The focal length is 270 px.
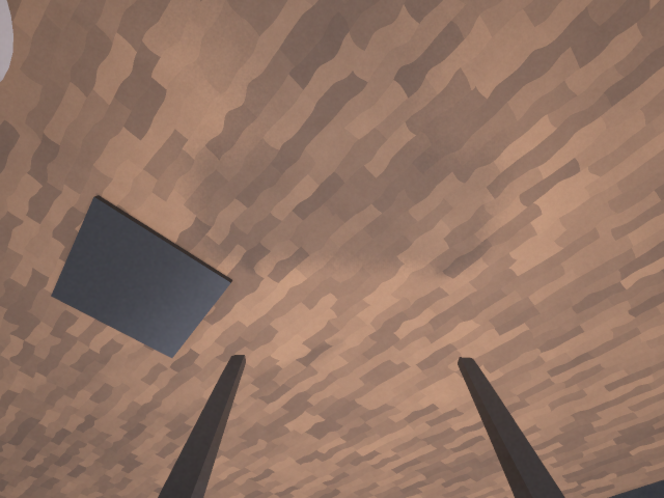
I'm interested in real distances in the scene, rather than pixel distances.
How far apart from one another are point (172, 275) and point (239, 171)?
0.284 feet

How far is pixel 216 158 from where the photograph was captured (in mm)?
154

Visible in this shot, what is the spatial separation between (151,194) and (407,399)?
249 millimetres

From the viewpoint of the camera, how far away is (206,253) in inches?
7.11

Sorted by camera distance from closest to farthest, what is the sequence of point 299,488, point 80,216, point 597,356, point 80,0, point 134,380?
1. point 80,0
2. point 80,216
3. point 597,356
4. point 134,380
5. point 299,488

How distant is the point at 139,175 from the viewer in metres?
0.16

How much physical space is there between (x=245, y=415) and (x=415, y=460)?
0.18 m

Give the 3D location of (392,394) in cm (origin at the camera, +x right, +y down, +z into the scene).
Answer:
(5.2, 12.5, 23.6)

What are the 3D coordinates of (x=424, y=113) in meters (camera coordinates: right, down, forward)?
(0.048, -0.070, 0.142)

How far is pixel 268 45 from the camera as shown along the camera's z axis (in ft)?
0.43

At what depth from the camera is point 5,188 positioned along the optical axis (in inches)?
6.48

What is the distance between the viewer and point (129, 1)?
0.12 meters

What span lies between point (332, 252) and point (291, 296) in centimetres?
4.5

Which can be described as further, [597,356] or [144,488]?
[144,488]

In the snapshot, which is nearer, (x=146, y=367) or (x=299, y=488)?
(x=146, y=367)

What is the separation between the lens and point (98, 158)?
15.6cm

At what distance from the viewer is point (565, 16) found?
12.3 centimetres

